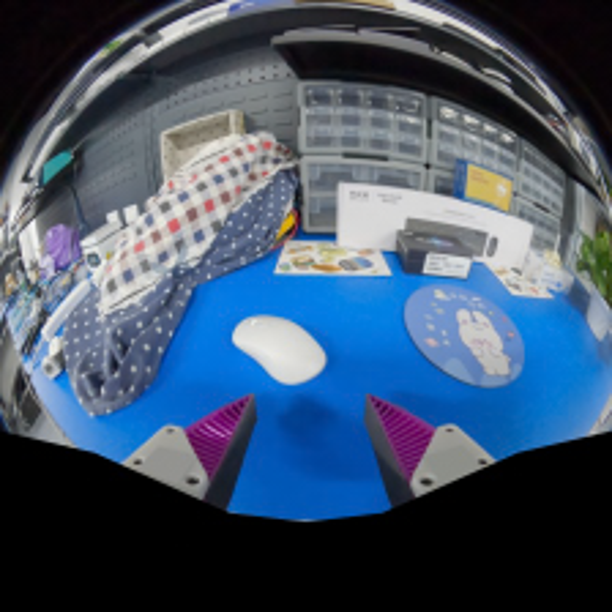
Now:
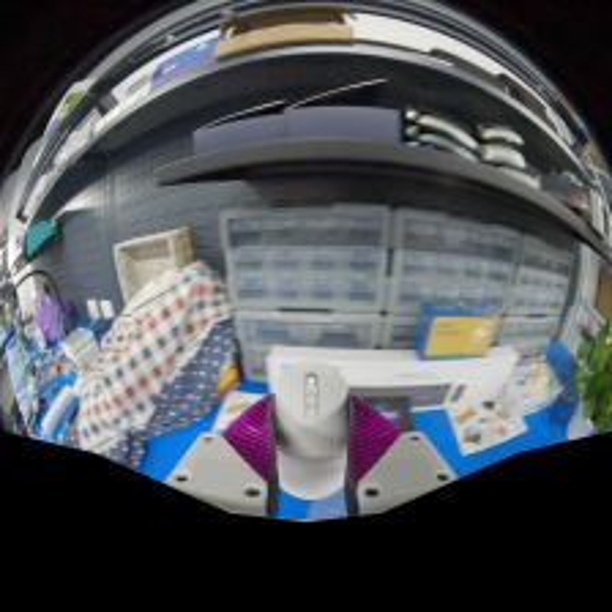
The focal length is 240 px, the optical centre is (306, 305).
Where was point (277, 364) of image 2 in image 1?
[346, 191]
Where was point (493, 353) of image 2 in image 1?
[513, 216]
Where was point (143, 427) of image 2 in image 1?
[195, 263]
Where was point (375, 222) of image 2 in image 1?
[417, 100]
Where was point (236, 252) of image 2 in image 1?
[309, 109]
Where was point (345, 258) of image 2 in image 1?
[397, 120]
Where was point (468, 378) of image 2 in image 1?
[498, 231]
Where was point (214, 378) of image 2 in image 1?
[280, 213]
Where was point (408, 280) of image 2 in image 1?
[443, 143]
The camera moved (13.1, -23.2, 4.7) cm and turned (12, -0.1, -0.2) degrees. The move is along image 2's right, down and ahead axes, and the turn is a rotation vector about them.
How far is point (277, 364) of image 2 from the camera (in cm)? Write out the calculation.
In image 1: (346, 191)
Lens distortion: too large to triangulate
Depth ≈ 41.4 cm
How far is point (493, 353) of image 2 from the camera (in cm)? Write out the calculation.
In image 1: (513, 216)
Lens distortion: too large to triangulate
Depth ≈ 36.9 cm
